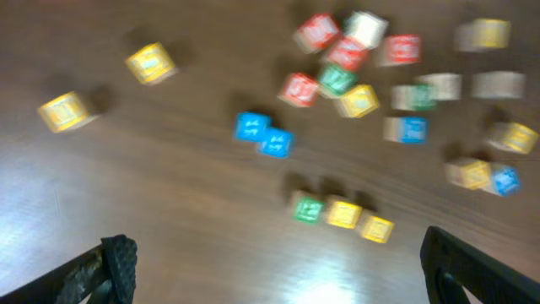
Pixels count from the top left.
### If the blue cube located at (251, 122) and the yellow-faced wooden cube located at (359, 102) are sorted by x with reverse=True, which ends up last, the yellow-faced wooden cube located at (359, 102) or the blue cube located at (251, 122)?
the blue cube

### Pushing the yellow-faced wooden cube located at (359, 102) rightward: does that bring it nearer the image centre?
no

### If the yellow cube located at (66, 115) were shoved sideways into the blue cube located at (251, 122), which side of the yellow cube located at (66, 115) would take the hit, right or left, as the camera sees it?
right

